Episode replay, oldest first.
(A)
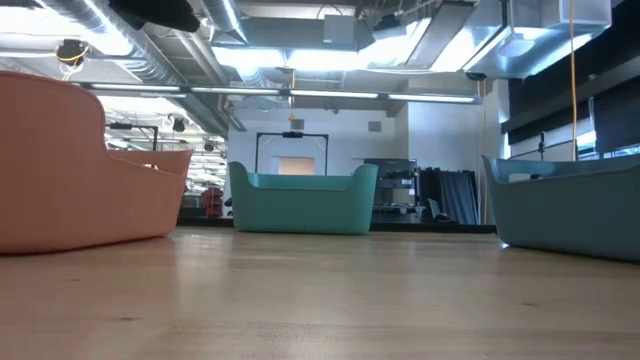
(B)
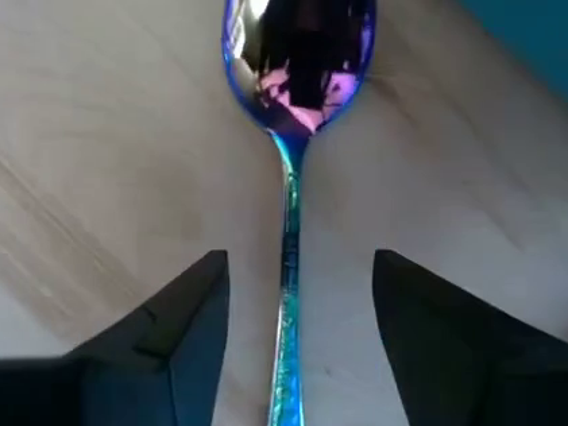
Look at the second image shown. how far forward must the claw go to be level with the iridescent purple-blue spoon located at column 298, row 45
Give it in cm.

1.0 cm

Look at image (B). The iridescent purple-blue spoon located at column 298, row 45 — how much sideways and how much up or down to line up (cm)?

0.3 cm to the left, 5.2 cm up

